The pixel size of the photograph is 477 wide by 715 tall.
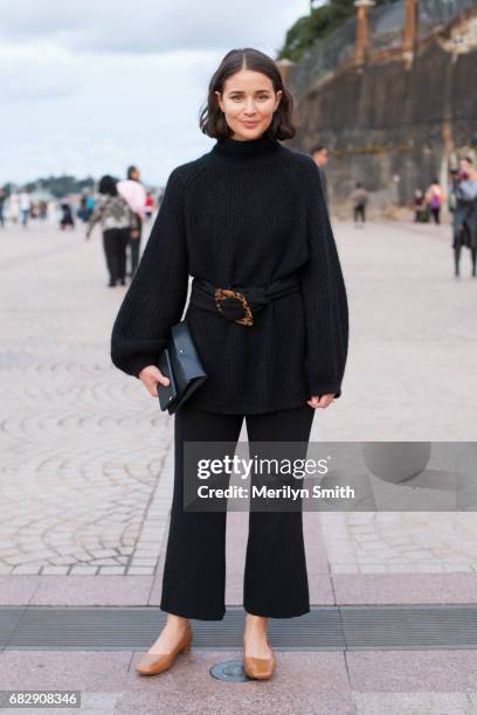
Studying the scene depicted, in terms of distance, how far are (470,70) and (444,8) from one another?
9.93 ft

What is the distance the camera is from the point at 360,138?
53.8 metres

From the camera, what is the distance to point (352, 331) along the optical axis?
476 inches

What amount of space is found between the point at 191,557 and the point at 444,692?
34.0 inches

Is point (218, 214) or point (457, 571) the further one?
point (457, 571)

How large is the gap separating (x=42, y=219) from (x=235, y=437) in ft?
217

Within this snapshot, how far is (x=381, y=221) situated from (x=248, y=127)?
155ft

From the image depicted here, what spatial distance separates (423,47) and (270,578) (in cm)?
4805

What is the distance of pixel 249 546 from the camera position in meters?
3.78

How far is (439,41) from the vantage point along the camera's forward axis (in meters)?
48.0

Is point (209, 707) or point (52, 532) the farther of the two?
point (52, 532)

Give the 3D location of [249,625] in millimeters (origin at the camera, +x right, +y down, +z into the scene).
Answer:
(35, 846, 3807)

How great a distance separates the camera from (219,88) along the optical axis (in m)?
3.61

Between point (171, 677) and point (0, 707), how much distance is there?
0.54 metres

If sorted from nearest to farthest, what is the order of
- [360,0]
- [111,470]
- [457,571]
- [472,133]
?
[457,571]
[111,470]
[472,133]
[360,0]

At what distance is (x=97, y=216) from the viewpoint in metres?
17.4

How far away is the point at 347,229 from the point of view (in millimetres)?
43688

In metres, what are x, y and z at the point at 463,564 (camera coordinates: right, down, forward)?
(0.90, 0.83, 4.83)

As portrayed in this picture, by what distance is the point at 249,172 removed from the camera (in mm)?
3596

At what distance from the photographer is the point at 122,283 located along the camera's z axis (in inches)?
709

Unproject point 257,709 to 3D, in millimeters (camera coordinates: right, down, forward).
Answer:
(56, 1021, 3496)

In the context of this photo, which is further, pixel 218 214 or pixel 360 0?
pixel 360 0

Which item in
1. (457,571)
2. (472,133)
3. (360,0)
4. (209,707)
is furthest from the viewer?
(360,0)
